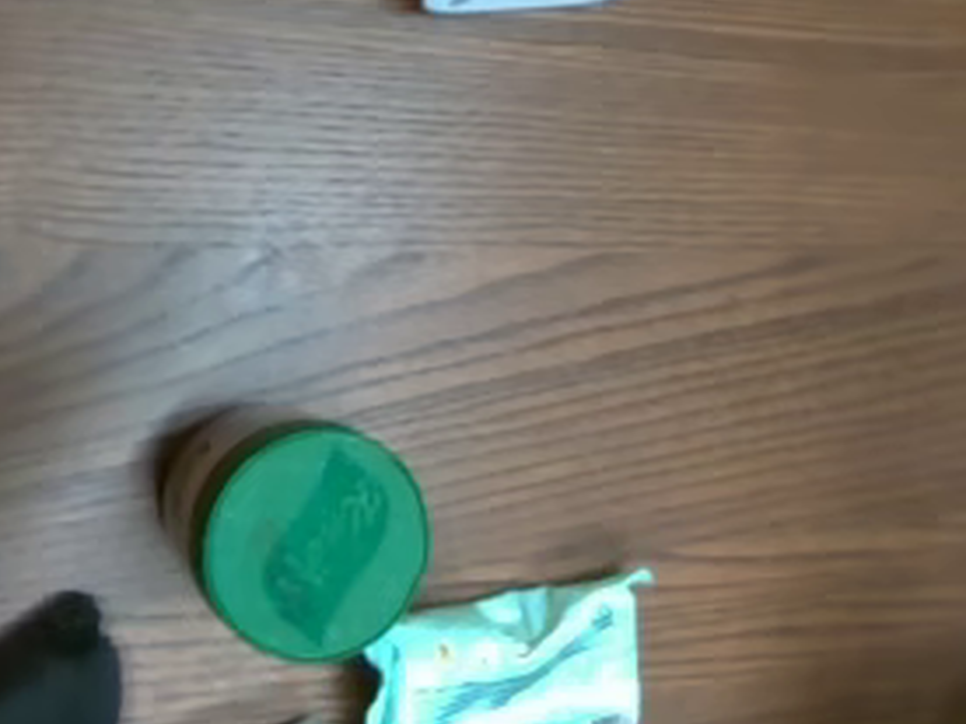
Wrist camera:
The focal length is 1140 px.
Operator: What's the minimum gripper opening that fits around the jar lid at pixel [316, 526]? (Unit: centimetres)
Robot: 6.3 centimetres
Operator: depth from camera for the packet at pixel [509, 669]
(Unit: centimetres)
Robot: 39.9 centimetres
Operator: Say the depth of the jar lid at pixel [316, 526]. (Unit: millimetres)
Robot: 319 millimetres
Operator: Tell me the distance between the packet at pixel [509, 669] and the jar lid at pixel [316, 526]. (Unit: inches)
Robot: 4.7 inches
